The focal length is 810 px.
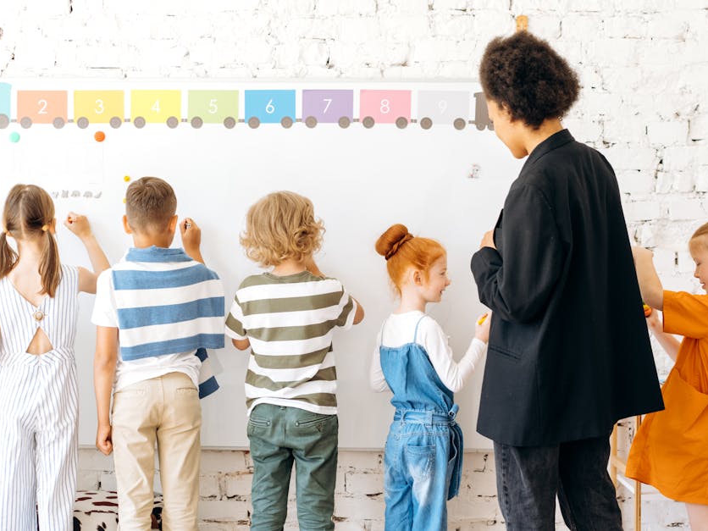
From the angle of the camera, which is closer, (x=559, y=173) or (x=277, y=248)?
(x=559, y=173)

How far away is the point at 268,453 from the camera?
2180mm

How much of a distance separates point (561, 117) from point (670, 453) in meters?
0.98

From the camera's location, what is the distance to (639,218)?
8.38 ft

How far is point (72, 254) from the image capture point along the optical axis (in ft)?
8.35

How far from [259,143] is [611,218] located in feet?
4.01

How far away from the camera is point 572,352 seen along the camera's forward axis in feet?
5.14

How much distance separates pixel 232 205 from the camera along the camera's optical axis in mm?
2526

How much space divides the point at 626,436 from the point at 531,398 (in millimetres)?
1191

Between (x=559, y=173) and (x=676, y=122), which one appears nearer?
(x=559, y=173)

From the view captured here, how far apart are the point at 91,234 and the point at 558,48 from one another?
1.58m

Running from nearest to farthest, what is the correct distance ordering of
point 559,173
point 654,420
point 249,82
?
point 559,173, point 654,420, point 249,82

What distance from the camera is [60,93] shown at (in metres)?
2.51

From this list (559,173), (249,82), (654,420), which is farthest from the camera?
(249,82)

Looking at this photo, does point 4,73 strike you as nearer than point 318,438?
No

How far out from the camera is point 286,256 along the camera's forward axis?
2180 mm

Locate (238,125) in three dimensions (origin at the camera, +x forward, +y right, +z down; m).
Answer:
(2.51, -0.36, -0.44)

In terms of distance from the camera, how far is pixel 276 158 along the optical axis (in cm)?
252

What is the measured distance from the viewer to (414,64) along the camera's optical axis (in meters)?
2.52

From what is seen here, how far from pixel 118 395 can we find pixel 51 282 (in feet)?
1.19

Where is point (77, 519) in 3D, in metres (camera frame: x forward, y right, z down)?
(2.40, -0.82, 0.76)

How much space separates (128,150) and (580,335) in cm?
157

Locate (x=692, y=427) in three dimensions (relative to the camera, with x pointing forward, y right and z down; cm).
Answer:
(207, 86, 41)
